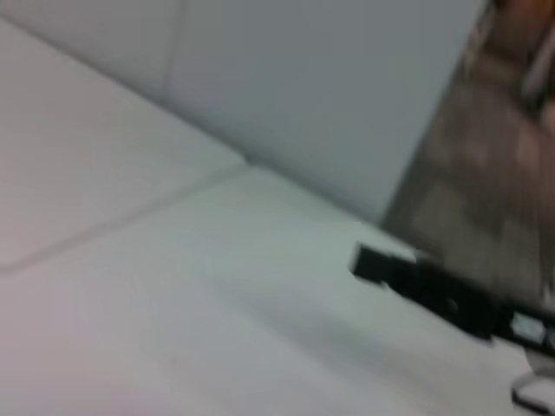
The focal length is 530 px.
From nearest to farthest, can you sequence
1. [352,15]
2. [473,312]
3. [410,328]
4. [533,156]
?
[473,312], [410,328], [352,15], [533,156]

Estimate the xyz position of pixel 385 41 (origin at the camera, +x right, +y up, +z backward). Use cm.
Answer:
(14.5, 21.7, -68.1)

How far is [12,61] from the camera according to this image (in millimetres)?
828

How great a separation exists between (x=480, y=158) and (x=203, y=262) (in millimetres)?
3381

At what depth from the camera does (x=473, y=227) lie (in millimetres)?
2588

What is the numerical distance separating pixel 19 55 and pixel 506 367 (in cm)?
83.2

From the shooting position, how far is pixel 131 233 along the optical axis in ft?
1.757

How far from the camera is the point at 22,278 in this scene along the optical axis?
1.406ft

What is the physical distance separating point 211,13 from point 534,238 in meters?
2.475

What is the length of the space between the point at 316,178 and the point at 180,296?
1.152 feet

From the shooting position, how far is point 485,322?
0.379m

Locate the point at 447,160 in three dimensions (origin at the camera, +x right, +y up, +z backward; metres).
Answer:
(1.116, 0.317, -3.385)

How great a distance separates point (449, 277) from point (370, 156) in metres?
0.361

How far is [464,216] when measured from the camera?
2679mm

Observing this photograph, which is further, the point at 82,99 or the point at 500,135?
the point at 500,135

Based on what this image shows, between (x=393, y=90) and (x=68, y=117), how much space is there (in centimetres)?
43.6

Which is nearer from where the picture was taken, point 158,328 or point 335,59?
point 158,328

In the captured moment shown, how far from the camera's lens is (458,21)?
0.642 metres

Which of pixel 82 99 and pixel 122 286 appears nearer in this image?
pixel 122 286

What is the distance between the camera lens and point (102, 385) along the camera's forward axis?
0.367m

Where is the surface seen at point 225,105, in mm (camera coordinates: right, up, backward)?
(-71, 160, -801)

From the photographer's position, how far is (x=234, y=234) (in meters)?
0.607

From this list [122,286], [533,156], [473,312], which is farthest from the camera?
[533,156]
